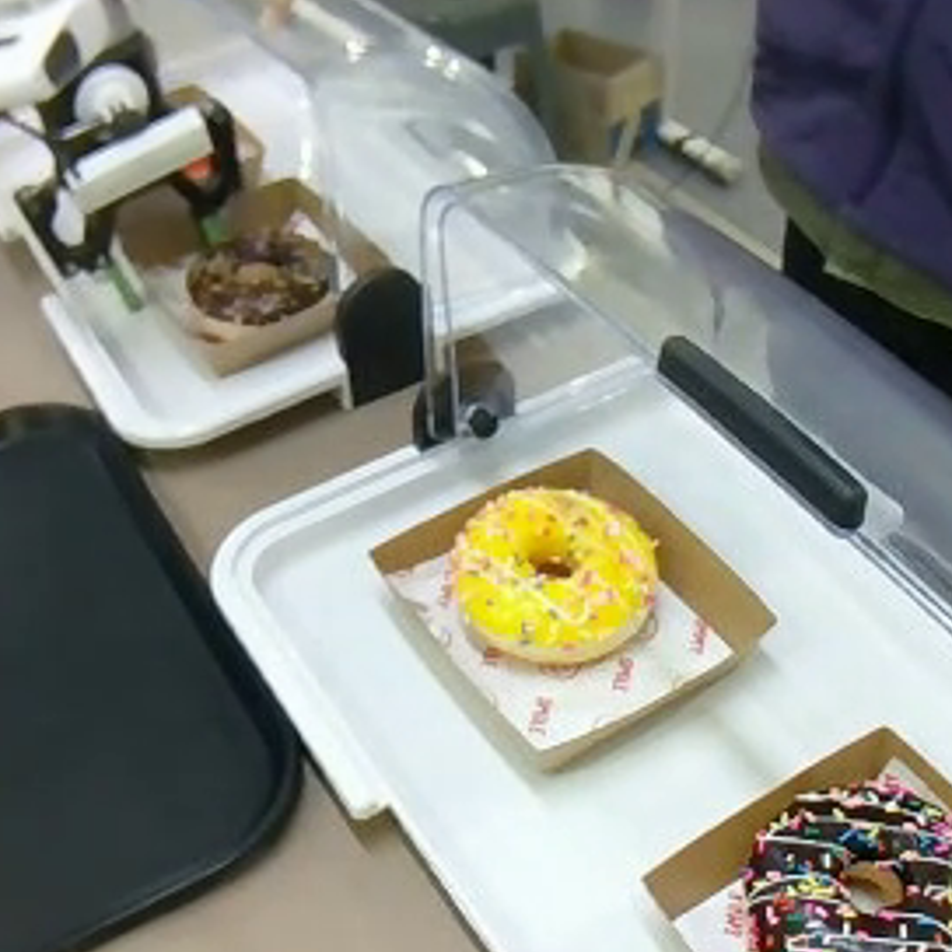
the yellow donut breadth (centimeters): 9.0
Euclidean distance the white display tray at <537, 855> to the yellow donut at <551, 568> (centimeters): 14.2
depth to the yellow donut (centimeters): 58.8
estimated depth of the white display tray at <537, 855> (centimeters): 51.2
